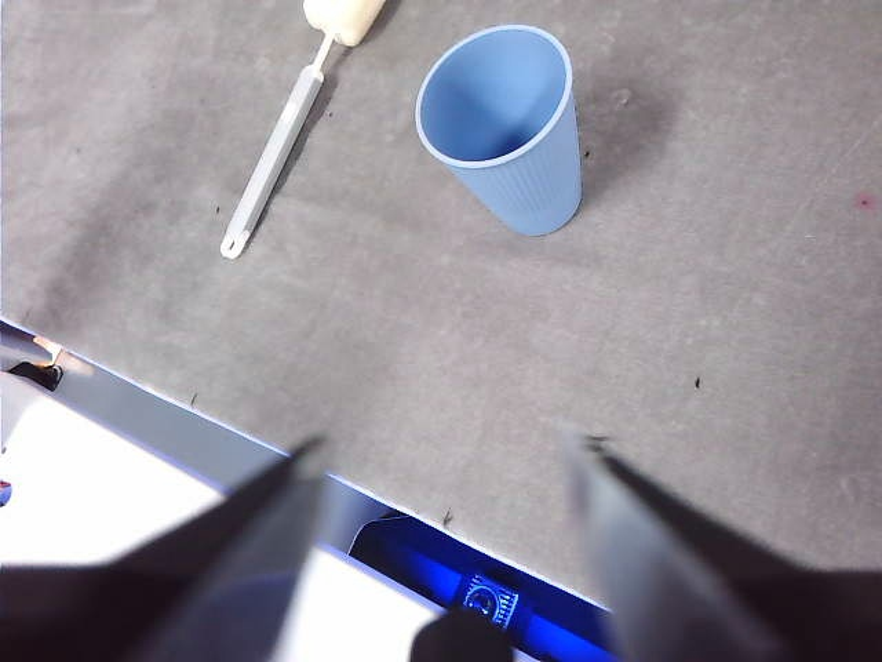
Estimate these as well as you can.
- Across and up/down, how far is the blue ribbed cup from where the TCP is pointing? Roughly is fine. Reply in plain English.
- 3 centimeters to the right and 6 centimeters up.
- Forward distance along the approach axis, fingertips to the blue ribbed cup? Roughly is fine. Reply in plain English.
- Approximately 27 centimeters.
